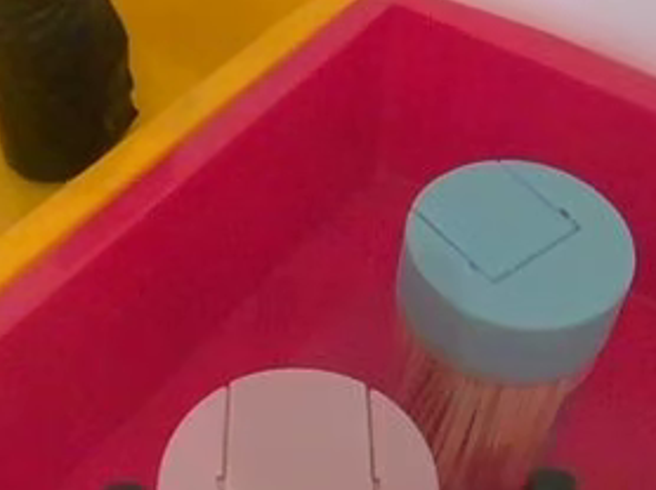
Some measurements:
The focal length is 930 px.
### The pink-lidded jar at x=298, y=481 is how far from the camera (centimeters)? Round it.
I'd say 16 cm.

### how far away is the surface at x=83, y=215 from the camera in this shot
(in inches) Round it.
Roughly 9 in from the viewpoint.

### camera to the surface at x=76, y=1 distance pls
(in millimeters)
The surface at x=76, y=1 sits about 286 mm away.

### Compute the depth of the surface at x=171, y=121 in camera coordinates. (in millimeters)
Somewhere near 249 mm.

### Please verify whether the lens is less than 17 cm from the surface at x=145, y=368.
Nope

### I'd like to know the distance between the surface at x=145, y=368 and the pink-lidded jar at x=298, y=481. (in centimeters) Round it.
Roughly 11 cm.

